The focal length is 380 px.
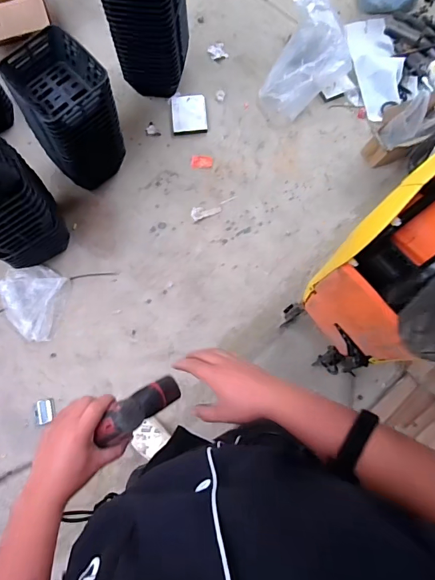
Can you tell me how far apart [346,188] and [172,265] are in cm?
99.1

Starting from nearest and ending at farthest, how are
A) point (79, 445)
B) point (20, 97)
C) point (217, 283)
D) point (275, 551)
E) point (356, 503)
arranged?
point (275, 551), point (356, 503), point (79, 445), point (20, 97), point (217, 283)

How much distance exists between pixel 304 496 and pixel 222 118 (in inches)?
75.86

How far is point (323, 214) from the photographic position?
191.4 cm

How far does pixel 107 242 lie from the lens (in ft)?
5.566

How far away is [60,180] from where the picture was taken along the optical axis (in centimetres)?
181.9

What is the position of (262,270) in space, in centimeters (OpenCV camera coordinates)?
(20.0, -9.6, 181.3)

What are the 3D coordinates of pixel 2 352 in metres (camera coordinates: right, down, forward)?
(-0.920, 0.267, 1.538)

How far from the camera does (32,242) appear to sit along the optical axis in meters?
1.382

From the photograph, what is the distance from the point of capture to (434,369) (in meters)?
1.673

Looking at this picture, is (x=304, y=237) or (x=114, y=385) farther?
(x=304, y=237)

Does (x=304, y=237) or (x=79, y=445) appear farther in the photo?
(x=304, y=237)

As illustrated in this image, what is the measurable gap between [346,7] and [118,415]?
2.777m

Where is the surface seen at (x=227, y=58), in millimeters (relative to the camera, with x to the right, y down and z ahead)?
(49, -1272, 2076)

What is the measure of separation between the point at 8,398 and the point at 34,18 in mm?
1942

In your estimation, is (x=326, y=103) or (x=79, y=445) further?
(x=326, y=103)

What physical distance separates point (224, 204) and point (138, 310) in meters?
0.644

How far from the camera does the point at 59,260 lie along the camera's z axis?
5.347 ft

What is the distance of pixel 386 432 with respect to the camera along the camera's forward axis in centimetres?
44.3

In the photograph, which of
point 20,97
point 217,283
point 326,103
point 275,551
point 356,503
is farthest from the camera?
point 326,103

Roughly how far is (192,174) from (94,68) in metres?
0.663

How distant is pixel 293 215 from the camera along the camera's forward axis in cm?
191.6

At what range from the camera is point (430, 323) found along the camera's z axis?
321mm
